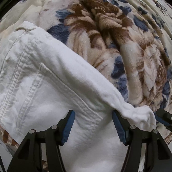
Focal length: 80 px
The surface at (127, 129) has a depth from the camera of 6.4 centimetres.
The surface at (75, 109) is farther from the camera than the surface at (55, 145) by 5.9 centimetres.
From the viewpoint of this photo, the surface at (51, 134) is 6.0 centimetres away.
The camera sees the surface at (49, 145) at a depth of 4.7 centimetres.
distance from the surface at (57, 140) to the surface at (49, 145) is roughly 1.1 centimetres
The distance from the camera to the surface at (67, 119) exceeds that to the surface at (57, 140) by 2.8 centimetres.
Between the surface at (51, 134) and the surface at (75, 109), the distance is 5.1 centimetres.
